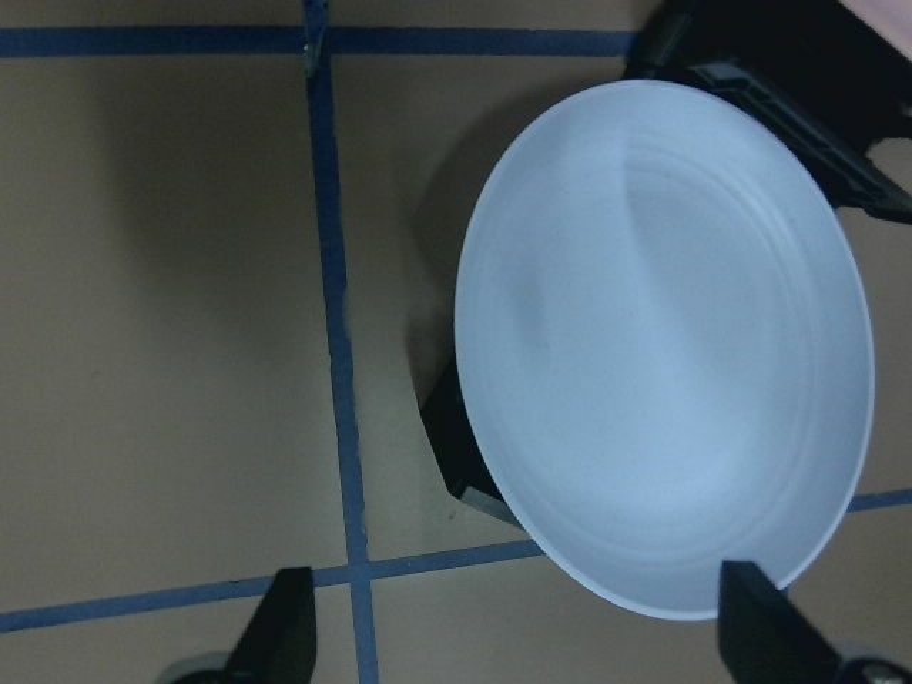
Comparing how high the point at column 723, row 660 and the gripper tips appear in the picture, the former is lower.
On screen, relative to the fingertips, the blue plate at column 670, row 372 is higher.
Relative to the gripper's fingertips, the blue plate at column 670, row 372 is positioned 3.3 in right, 1.2 in up and 5.6 in forward.
